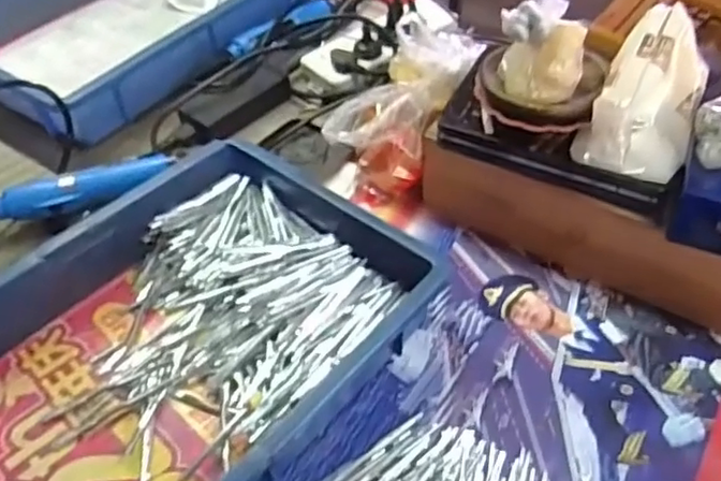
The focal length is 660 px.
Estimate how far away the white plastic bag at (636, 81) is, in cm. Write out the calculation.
Edge pixels: (683, 4), (604, 170)
Real size ≈ 16.3 cm
Size in pixels = √((683 − 604)² + (170 − 4)²) = 184 px
Distance = focal length × real size ÷ size in pixels = 660 × 16.3 ÷ 184 = 58.5 cm
